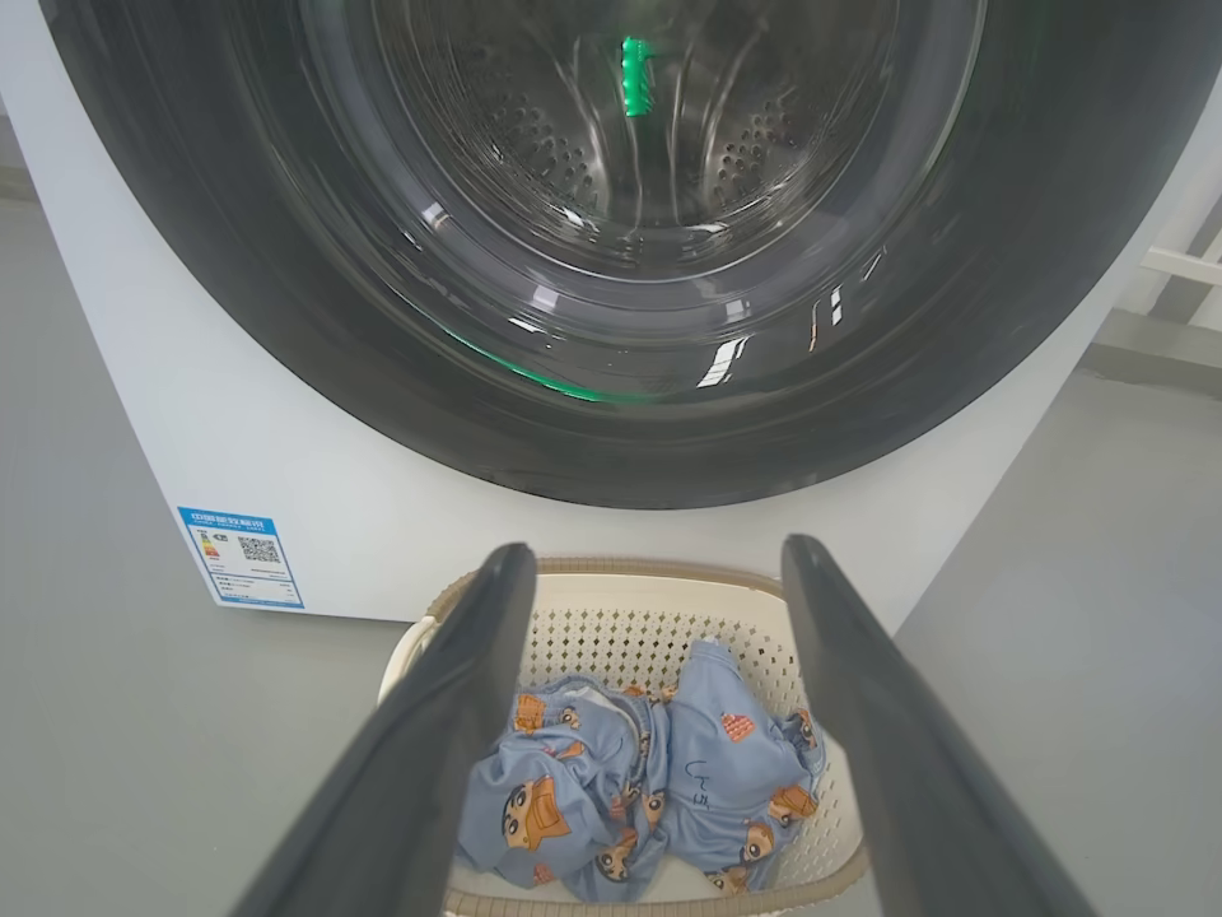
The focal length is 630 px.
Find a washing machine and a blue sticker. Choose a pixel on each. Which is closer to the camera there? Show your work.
Washing machine: pixel (582, 275), depth ≈ 37.7 cm
Blue sticker: pixel (237, 539), depth ≈ 45.1 cm
Compare the depths: 37.7 < 45.1
Closer: washing machine
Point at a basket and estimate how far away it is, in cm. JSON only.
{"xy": [621, 609], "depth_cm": 49.3}
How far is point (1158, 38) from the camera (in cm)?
24.1
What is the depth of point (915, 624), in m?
0.655
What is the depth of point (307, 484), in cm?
42.1
